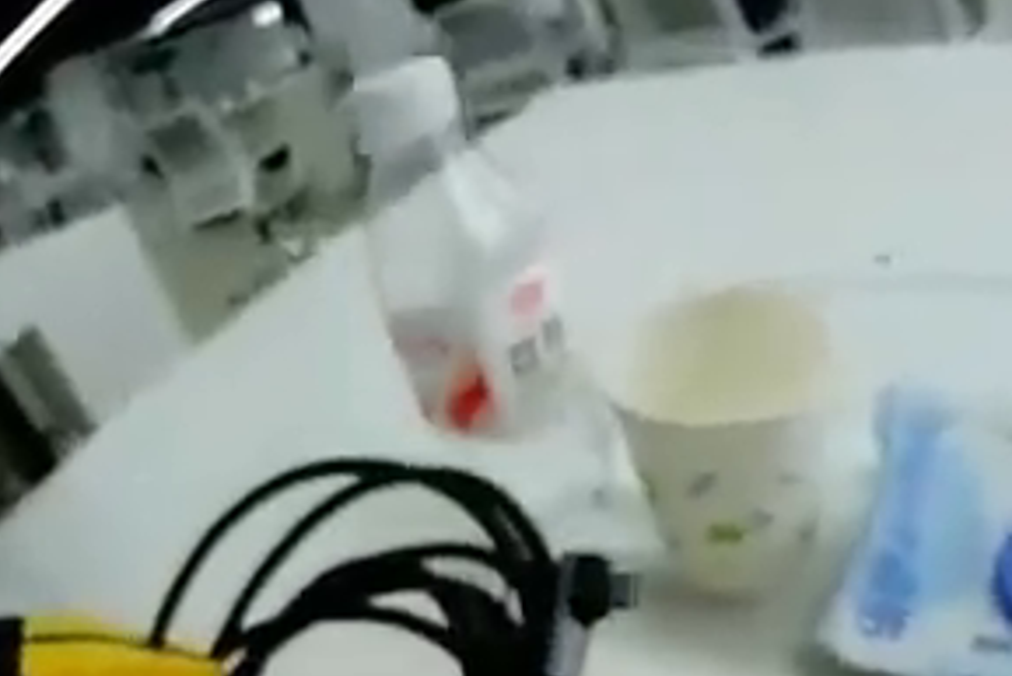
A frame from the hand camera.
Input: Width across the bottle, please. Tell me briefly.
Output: It's about 54 mm across.
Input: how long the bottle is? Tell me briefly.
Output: 115 mm end to end.
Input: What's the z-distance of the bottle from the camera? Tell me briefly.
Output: Around 208 mm.
